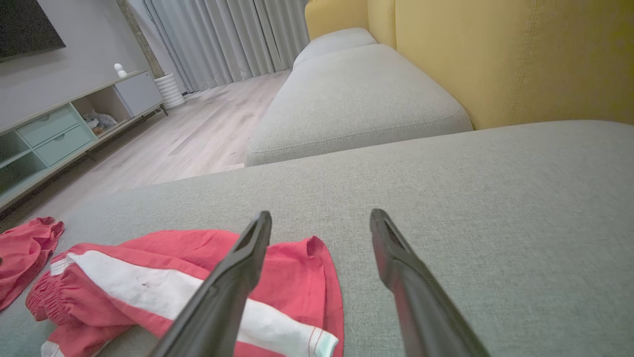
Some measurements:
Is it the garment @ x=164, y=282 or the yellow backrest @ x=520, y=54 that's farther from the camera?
The yellow backrest, it's more distant.
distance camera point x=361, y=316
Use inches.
Maybe 7.5 in.
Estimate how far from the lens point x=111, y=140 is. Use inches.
Approximately 99.8 in.
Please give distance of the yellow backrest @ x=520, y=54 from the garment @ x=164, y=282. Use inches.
Roughly 24.7 in.
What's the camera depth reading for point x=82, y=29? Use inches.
It's roughly 87.3 in from the lens.
